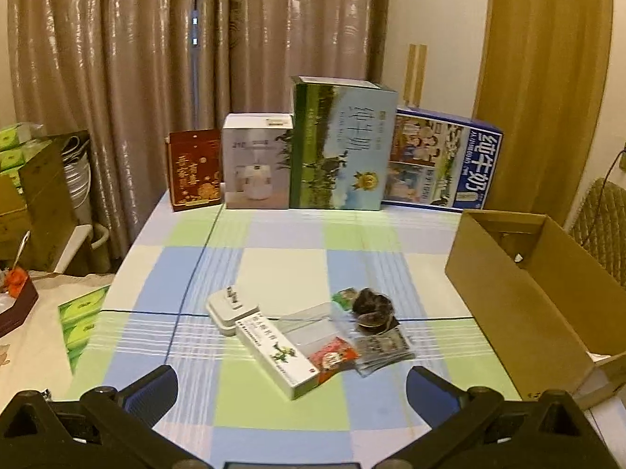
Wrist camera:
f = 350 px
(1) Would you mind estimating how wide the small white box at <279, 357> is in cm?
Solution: Around 4.5 cm
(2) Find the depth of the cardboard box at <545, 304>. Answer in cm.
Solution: Around 34.2 cm
